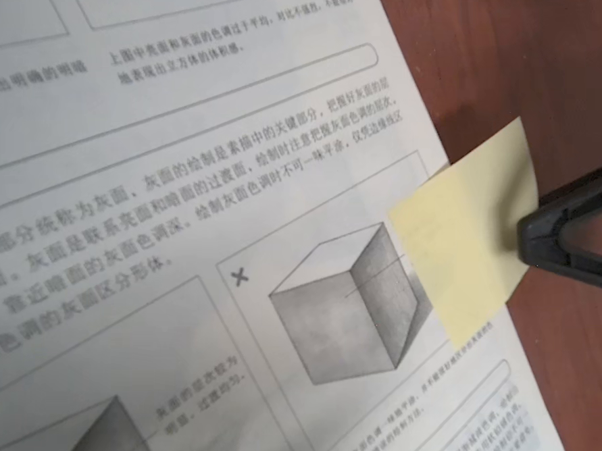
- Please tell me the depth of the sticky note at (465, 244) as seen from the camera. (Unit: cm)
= 16.3
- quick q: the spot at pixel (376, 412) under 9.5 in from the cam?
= Yep.
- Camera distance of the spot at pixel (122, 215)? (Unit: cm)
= 10.9
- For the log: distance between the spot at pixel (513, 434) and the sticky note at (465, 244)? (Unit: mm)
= 74
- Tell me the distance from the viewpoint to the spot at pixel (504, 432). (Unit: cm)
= 16.2
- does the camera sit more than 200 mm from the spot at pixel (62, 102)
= Nope.
